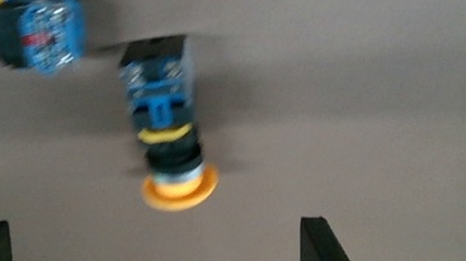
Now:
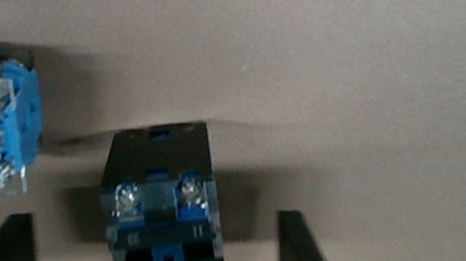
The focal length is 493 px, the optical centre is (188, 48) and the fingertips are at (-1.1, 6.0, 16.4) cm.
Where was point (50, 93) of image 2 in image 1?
[89, 18]
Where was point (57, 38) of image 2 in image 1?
out of view
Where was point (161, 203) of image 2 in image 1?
[154, 73]
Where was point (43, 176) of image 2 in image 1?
[87, 69]
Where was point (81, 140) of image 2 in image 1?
[109, 47]
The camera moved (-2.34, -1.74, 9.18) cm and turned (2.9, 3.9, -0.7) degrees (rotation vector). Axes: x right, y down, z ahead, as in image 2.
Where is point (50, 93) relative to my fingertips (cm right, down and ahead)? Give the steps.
In image 1: (89, 18)
Lens distortion: small
Corrected for the turn = (89, 18) rotated by (-2.9, -3.9, 0.7) degrees = (54, 41)
Shift in y = 41 - 93 = -52 px
Pixels from centre = 41 - 48 = -7 px
Depth = (focal length * move down - pixels from centre * move ahead) / shift = (493 * (-1.74) - (-7) * 9.18) / (-52) = (-857.82 - (-64.26)) / (-52) = -793.56 / (-52) = 15.3 cm
Right of the camera = (x - centre x) * depth / focal length = (50 - 188) * 15.3 / 493 = -4.3 cm
Down from the camera = (y - centre y) * depth / focal length = (93 - 48) * 15.3 / 493 = 1.4 cm
From the fingertips = (right, down, depth) - fingertips = (-4.3, 1.4, 15.3) - (-1.1, 6.0, 16.4) = (-3.2, -4.6, -1.1) cm
If I closed now, would that point be between the fingertips? no
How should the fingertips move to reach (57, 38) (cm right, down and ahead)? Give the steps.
In image 1: out of view, so can't triangulate
Depth ≈ 14.5 cm
Right of the camera = (x - centre x) * depth / focal length = (57 - 188) * 14.5 / 493 = -3.9 cm
Down from the camera = (y - centre y) * depth / focal length = (38 - 48) * 14.5 / 493 = -0.3 cm
From the fingertips = (right, down, depth) - fingertips = (-3.9, -0.3, 14.5) - (-1.1, 6.0, 16.4) = (-2.8, -6.3, -1.9) cm
If I closed now, would that point be between the fingertips? no
